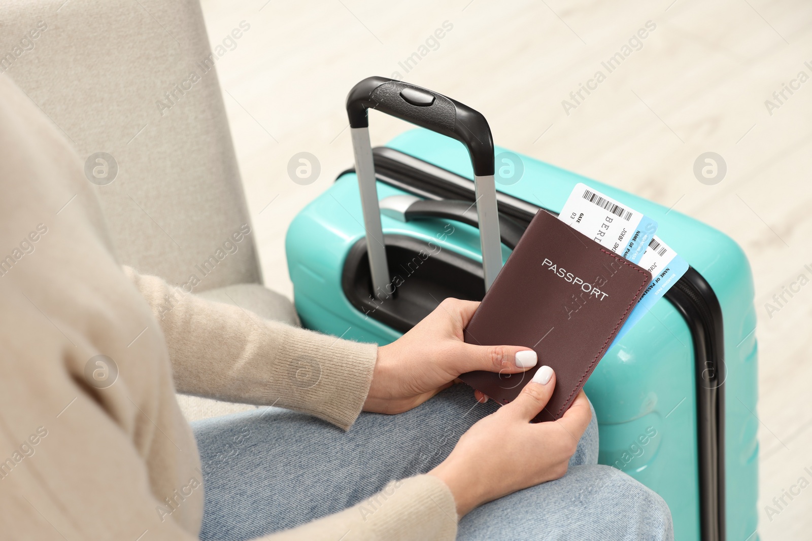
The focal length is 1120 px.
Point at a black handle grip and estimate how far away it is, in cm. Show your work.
Pixel: (425, 116)
Opposite edges: (353, 86), (493, 143)
Size in the image = √((493 − 353)² + (143 − 86)²) = 151 px
Actual size ≈ 11.5 cm
Depth = focal length × actual size ÷ size in the image = 1120 × 11.5 ÷ 151 = 85.3 cm
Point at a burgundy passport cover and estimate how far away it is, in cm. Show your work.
Pixel: (554, 309)
Opposite edges: (499, 401), (595, 241)
Size in the image = √((595 − 499)² + (401 − 241)²) = 187 px
Actual size ≈ 14.1 cm
Depth = focal length × actual size ÷ size in the image = 1120 × 14.1 ÷ 187 = 84.4 cm
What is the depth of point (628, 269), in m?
0.81
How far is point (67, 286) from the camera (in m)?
0.58
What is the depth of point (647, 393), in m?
0.88
